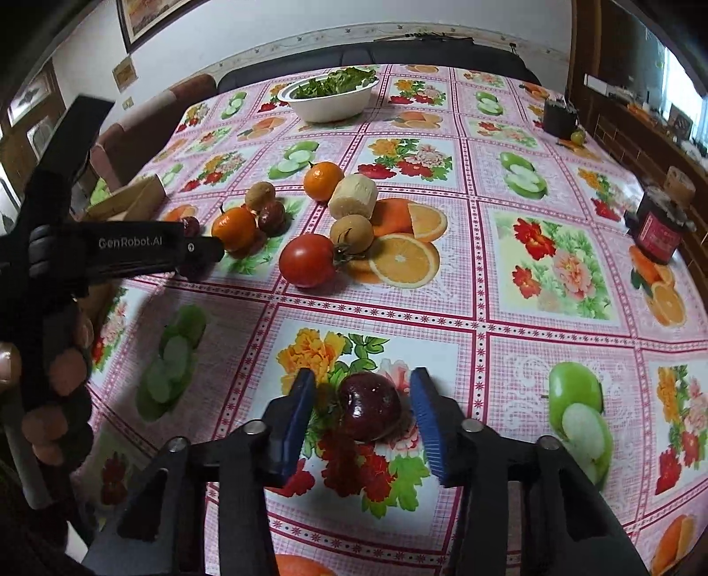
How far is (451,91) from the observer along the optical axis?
0.346 meters

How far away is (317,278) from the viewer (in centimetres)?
15.0

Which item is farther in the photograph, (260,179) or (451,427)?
(260,179)

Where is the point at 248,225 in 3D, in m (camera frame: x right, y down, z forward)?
(-0.083, -0.058, 0.181)

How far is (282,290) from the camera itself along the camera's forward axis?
0.168 metres

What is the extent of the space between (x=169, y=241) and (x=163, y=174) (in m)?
0.388

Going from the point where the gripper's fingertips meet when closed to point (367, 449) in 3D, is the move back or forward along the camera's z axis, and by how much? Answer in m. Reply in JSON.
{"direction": "back", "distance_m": 0.019}

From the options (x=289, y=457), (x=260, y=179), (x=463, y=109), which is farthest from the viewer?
(x=463, y=109)

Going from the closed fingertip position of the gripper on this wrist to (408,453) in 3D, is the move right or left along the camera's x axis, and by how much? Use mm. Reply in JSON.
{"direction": "right", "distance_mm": 20}

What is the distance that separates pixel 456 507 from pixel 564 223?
0.222 metres

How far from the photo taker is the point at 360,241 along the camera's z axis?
0.163 m

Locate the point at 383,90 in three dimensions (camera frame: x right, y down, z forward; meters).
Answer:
(0.038, -0.368, 0.361)

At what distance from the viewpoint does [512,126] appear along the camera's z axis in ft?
0.972

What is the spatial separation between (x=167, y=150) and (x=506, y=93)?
0.691 metres

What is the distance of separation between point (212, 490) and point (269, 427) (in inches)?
2.97

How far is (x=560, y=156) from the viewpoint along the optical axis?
233mm

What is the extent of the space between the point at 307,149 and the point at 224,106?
1.187 ft

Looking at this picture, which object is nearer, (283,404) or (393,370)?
(283,404)

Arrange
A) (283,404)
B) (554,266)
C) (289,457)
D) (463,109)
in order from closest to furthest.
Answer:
(289,457) < (283,404) < (554,266) < (463,109)

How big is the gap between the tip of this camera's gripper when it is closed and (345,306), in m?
0.046

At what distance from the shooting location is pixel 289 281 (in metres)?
0.155

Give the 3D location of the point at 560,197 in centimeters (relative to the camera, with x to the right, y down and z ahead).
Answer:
(19.1, -10.3, 19.5)

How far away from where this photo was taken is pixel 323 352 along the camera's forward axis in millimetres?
141

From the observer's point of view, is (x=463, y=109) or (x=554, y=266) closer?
(x=554, y=266)

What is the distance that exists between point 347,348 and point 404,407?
0.141 feet

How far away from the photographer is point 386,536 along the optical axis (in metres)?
0.085

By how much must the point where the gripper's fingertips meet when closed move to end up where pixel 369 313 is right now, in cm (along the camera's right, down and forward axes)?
(0.3, -3.2, 2.2)
